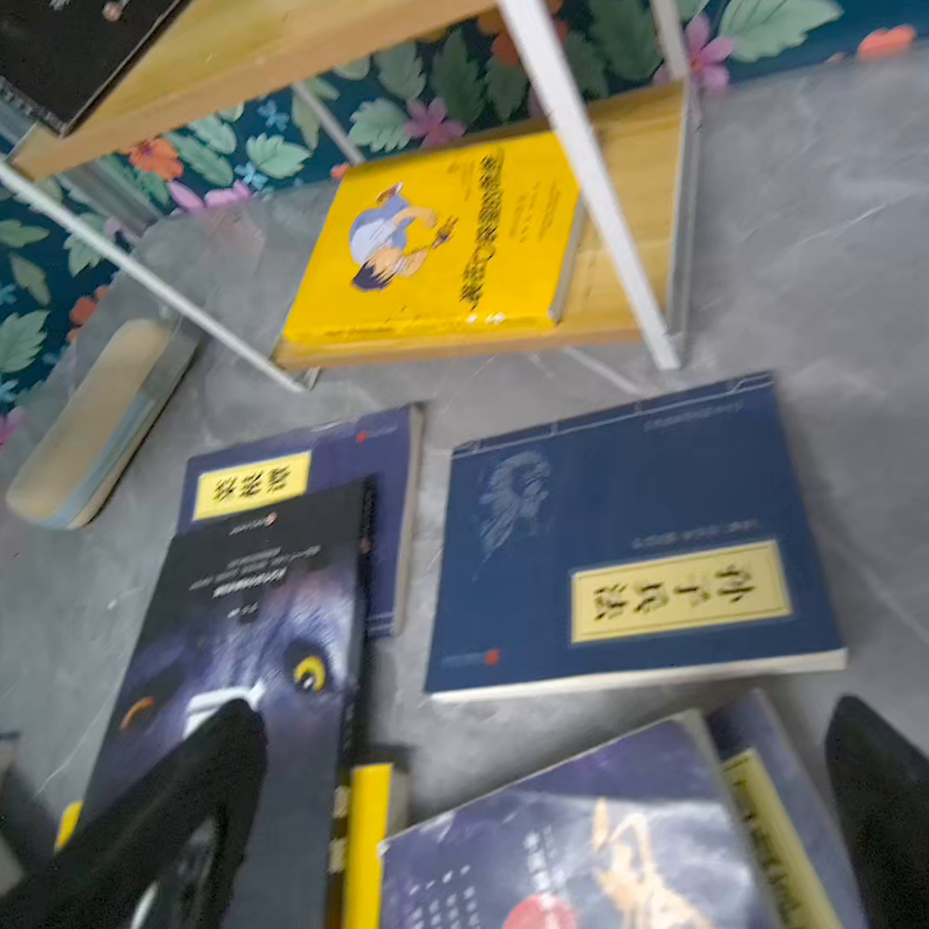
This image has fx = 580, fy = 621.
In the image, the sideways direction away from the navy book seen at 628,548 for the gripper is left.
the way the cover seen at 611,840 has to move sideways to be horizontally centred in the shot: left.
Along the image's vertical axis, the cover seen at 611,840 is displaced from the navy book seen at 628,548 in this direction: down.
